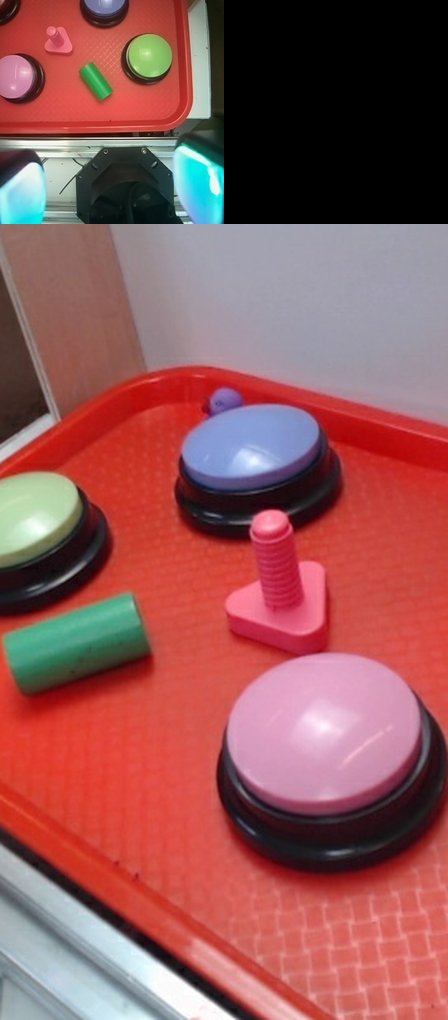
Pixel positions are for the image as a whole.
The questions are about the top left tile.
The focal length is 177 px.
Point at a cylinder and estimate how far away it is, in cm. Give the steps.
Location: (95, 80)
Edge pixels: (84, 66), (107, 97)
Apparent span = sqrt((107 - 84)^2 + (97 - 66)^2) = 39 px
Actual span: about 6.1 cm
Depth = focal length * actual span / apparent span = 177 * 6.1 / 39 = 27.7 cm
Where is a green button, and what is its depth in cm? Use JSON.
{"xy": [149, 56], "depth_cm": 26.7}
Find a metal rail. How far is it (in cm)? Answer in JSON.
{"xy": [70, 144], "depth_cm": 28.5}
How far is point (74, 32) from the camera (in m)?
0.304
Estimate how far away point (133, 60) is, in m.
0.270
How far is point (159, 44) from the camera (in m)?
0.267
